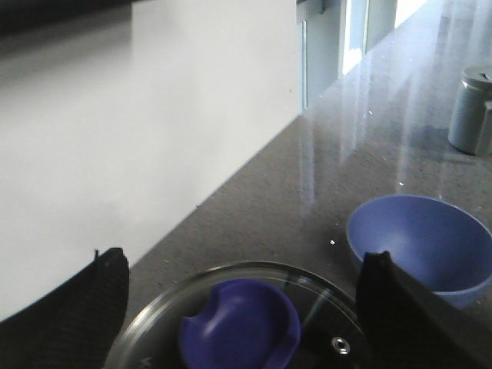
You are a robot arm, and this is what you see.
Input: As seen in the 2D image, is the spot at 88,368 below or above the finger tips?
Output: Below.
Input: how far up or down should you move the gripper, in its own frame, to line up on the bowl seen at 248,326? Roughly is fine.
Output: Down by 8 cm.
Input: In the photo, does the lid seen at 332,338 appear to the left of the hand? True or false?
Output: False
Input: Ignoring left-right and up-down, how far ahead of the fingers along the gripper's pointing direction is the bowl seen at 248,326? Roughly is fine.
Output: Approx. 6 cm.
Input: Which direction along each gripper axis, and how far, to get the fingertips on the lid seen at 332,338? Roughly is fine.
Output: Right by 5 cm, down by 10 cm, forward by 8 cm.
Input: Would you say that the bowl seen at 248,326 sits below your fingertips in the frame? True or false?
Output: True.
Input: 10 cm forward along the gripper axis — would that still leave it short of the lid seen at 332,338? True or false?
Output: False
